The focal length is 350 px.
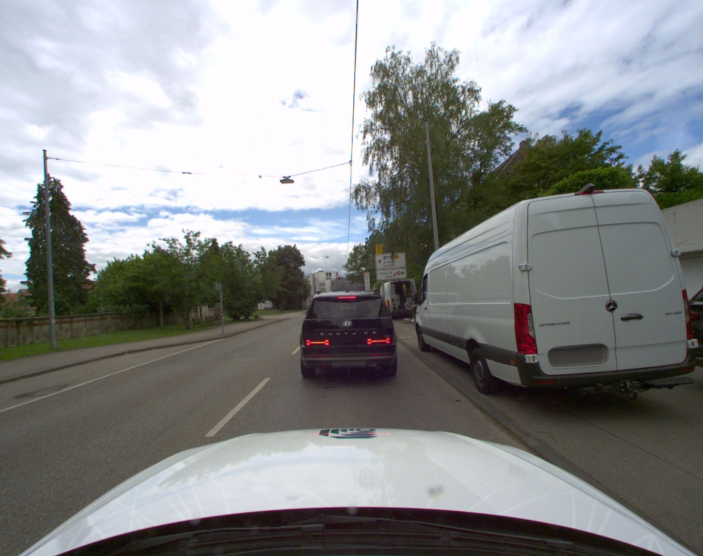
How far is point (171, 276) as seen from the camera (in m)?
22.4

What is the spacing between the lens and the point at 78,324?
64.6 ft

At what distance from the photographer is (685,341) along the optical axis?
13.0 feet

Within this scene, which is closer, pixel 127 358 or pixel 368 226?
pixel 127 358

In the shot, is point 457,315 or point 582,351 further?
point 457,315

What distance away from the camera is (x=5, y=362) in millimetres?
11357

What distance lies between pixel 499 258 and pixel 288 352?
7211mm

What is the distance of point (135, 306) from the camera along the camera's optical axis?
86.8 feet

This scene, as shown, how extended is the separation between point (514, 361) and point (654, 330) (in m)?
1.52

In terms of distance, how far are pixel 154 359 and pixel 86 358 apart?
9.05 feet

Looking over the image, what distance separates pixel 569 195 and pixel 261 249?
108 feet

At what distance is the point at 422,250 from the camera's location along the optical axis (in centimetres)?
2110

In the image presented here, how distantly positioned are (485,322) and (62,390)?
8.87m

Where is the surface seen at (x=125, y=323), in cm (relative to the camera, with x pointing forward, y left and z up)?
(2465, 1649, -329)

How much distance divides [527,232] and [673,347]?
80.3 inches

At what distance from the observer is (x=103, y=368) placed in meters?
9.95

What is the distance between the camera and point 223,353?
11.3 meters

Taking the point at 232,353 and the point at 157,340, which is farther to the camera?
the point at 157,340

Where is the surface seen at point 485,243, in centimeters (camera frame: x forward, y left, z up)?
(501, -191, 48)

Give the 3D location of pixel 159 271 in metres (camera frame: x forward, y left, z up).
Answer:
(20.62, 11.59, 0.38)

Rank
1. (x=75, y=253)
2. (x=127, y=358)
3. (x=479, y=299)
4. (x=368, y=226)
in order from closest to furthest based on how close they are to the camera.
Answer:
(x=479, y=299)
(x=127, y=358)
(x=368, y=226)
(x=75, y=253)

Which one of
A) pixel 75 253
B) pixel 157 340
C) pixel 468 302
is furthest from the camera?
pixel 75 253

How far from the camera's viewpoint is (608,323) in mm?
3921
